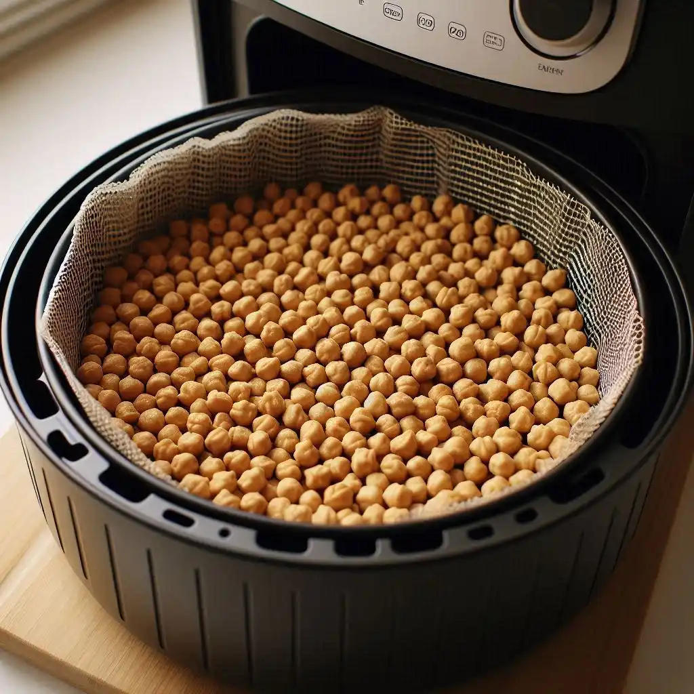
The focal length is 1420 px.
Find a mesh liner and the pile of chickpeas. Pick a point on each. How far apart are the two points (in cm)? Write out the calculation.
Mesh liner: at (341, 165), depth ≈ 57.5 cm
Pile of chickpeas: at (339, 353), depth ≈ 52.2 cm
Difference across the image ≈ 7.6 cm
Depth difference = 57.5 - 52.2 = 5.3 cm
Total distance = sqrt(difference across the image^2 + depth difference^2) = sqrt(7.6^2 + 5.3^2) = 9.3 cm
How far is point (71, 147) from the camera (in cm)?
69.0
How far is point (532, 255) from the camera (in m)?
0.554
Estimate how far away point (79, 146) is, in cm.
69.0
